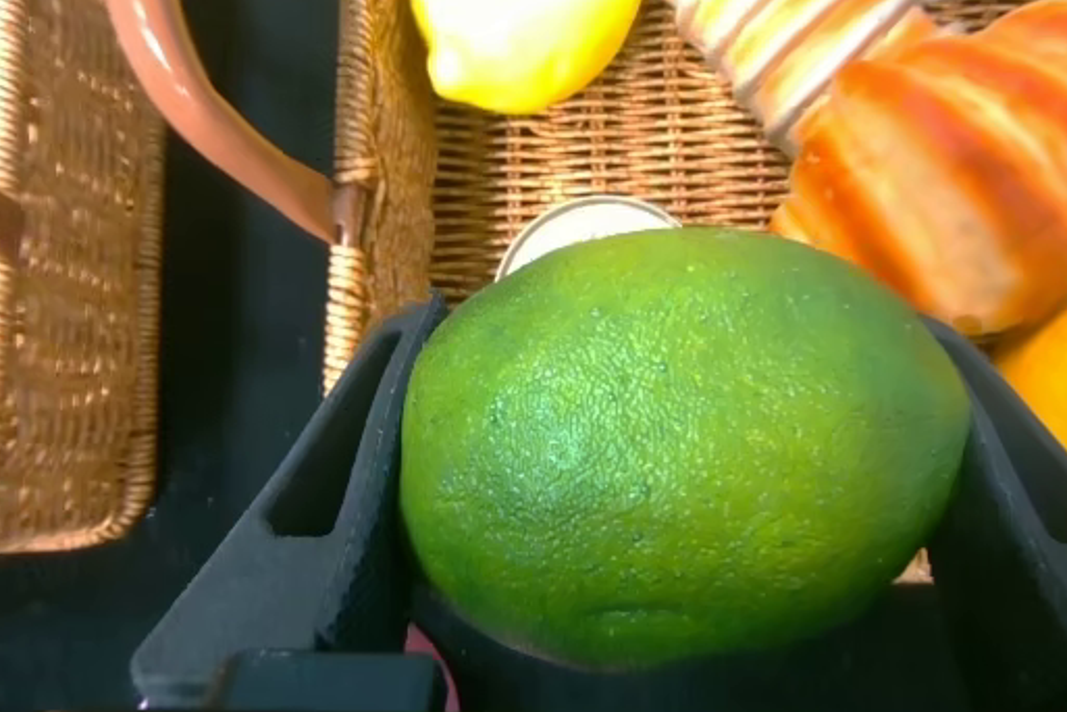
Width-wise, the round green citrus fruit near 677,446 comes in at 7 cm.
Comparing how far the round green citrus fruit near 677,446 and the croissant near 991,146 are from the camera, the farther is the croissant.
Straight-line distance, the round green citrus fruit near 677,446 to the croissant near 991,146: 13 cm.
